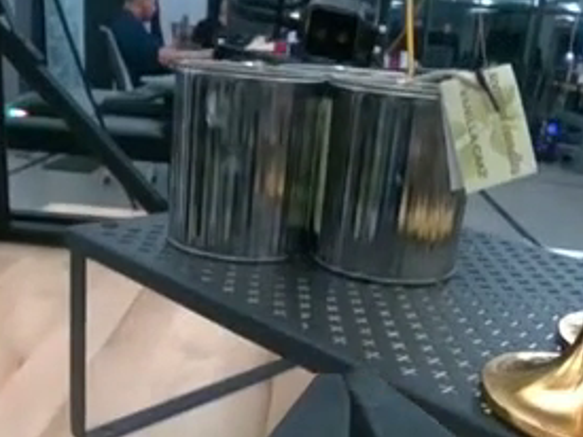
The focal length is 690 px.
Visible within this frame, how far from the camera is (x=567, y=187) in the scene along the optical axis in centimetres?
517.9

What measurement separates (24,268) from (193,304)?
45.6 centimetres

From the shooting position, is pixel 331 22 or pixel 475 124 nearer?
pixel 475 124

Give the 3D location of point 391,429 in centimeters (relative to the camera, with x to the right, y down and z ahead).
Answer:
(1.2, 2.6, 8.1)

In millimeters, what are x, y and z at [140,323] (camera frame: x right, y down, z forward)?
(-129, 91, 584)

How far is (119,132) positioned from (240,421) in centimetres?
86.9

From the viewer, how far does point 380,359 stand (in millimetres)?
246

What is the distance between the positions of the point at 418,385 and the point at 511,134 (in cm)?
13.9

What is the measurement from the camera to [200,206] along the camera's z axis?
0.341m

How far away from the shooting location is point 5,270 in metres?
0.684

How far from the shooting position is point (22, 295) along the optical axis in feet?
2.036

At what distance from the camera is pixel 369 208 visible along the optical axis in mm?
327

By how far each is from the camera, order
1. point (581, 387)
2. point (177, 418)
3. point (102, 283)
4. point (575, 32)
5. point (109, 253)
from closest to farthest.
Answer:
point (581, 387), point (109, 253), point (177, 418), point (102, 283), point (575, 32)

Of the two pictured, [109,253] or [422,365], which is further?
[109,253]

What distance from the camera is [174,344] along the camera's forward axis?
0.548 metres

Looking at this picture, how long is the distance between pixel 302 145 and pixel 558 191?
5.055 metres

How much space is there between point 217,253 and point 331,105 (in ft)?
0.298

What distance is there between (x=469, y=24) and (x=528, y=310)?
492.5 cm

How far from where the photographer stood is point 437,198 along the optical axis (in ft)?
1.059

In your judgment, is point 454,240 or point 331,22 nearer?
point 454,240

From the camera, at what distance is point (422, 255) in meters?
0.330

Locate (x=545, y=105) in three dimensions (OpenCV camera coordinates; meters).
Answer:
(1.791, -0.787, 4.959)

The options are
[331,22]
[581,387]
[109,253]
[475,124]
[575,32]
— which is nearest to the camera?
[581,387]
